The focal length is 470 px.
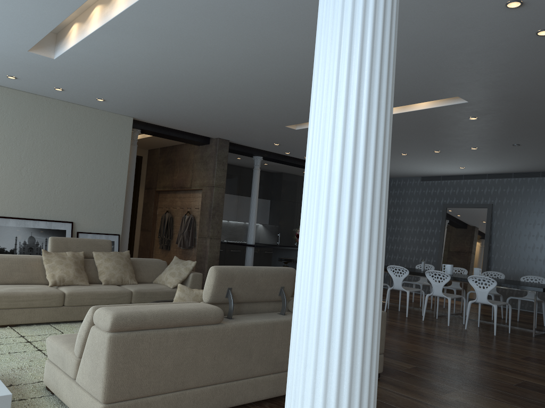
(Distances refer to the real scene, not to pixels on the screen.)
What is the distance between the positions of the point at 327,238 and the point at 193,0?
342 centimetres

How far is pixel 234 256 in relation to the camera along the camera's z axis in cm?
1237

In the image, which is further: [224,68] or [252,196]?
[252,196]

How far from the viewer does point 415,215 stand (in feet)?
40.2

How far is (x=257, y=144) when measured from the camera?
965 cm

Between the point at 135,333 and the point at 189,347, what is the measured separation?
0.37m

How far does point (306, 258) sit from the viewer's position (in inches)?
35.9

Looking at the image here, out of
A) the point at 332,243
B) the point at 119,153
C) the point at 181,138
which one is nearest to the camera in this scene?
the point at 332,243

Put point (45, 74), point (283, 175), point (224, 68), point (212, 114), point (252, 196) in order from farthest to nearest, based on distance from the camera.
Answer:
1. point (283, 175)
2. point (252, 196)
3. point (212, 114)
4. point (45, 74)
5. point (224, 68)

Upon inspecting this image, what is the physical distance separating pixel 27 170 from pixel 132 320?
210 inches

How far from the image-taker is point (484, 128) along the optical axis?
6.94 m

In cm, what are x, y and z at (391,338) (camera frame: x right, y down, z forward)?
(151, 170, 596)

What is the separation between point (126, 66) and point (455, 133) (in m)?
4.97

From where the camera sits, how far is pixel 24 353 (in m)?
3.98

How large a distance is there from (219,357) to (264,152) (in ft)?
25.4

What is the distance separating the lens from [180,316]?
281cm

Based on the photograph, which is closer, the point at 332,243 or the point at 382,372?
the point at 332,243

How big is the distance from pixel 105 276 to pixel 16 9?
316 centimetres

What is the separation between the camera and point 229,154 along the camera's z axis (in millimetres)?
11135

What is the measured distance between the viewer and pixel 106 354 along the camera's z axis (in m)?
2.53

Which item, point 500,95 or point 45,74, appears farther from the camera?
point 45,74

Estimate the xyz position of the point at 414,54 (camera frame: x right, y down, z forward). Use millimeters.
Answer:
(1352, -1418, 4482)

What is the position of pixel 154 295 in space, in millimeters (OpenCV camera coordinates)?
(-1486, 1152, 5924)
